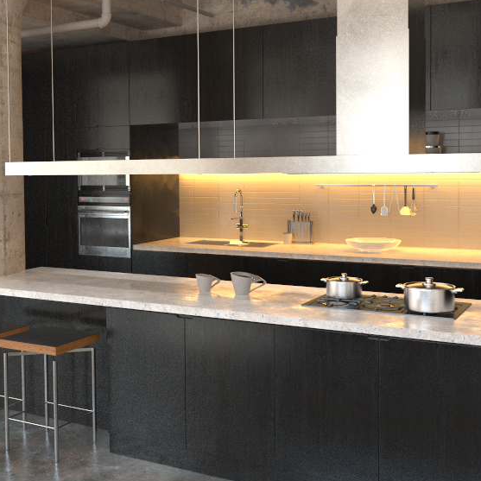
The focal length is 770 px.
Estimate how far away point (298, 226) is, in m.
7.733
